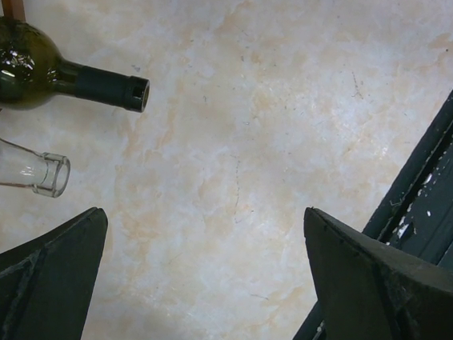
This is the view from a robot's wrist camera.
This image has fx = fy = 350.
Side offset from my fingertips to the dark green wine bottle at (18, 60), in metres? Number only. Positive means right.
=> -0.147
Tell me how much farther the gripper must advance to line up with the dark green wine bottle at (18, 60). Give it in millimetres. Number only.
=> 161
